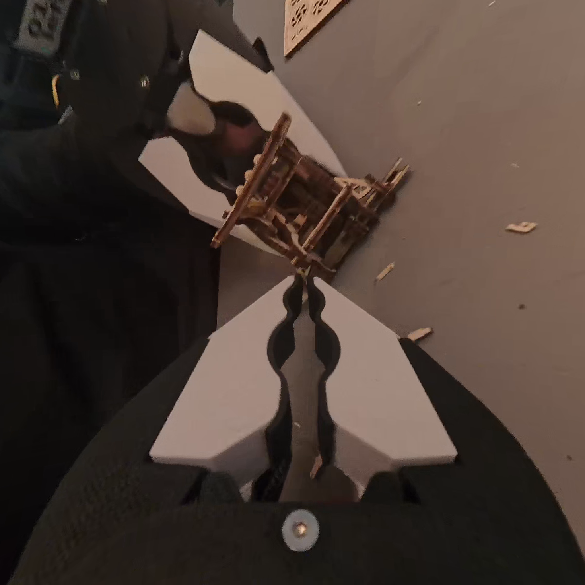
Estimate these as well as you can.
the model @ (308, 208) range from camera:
0.168 metres
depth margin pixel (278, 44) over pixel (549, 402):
0.187 metres
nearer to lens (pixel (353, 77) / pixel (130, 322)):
Pixel (353, 77)
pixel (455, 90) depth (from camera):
0.154 metres
